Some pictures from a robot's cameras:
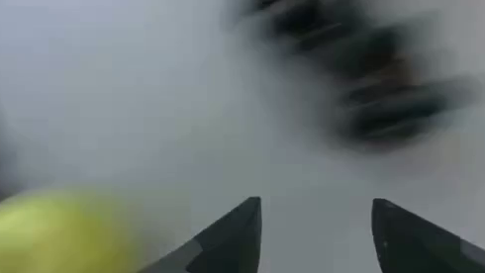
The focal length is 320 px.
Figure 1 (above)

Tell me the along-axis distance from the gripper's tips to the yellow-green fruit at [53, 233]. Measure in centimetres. Approximately 5.0 cm.
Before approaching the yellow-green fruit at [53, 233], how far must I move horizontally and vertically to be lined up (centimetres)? Left 13.7 cm; down 4.3 cm.
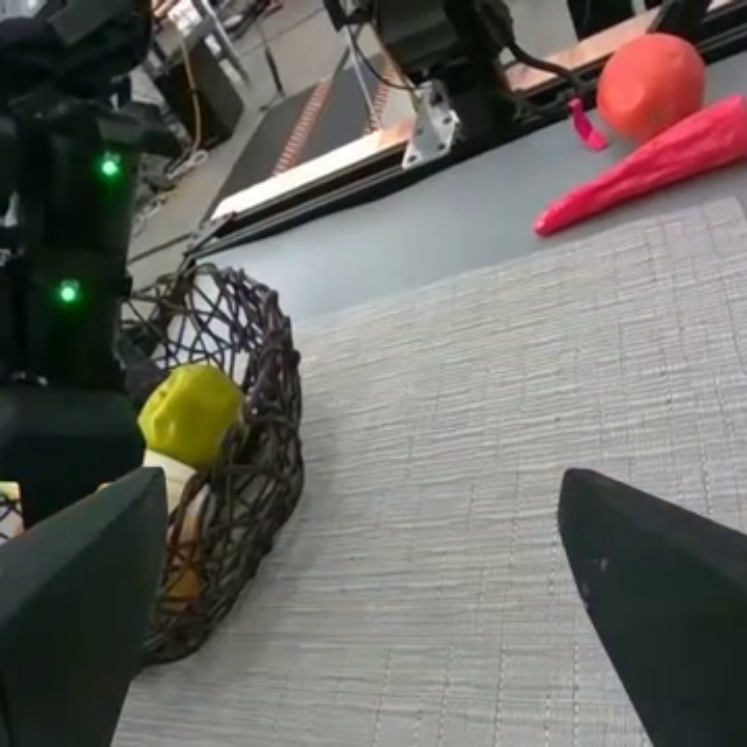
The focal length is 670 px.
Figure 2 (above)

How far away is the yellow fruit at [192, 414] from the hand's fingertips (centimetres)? Approximately 34.3 cm.
